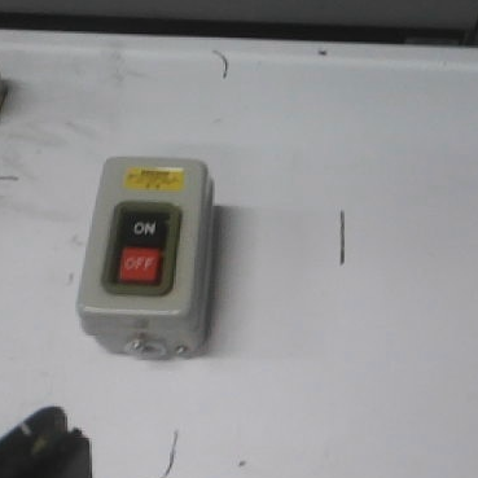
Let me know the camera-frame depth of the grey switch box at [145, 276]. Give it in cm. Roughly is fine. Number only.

30

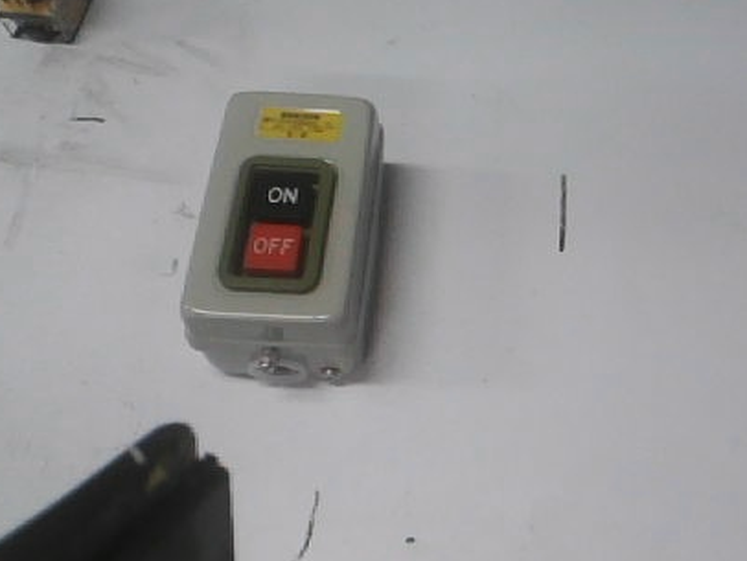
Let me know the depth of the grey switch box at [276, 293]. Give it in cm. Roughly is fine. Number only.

30

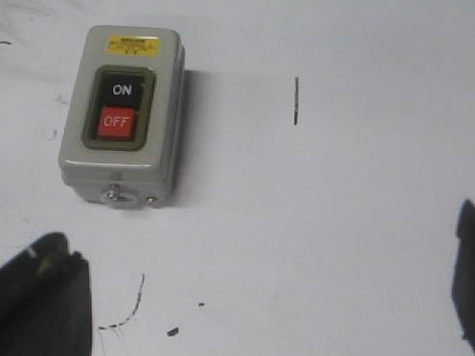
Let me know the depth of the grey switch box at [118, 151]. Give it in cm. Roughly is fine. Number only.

30

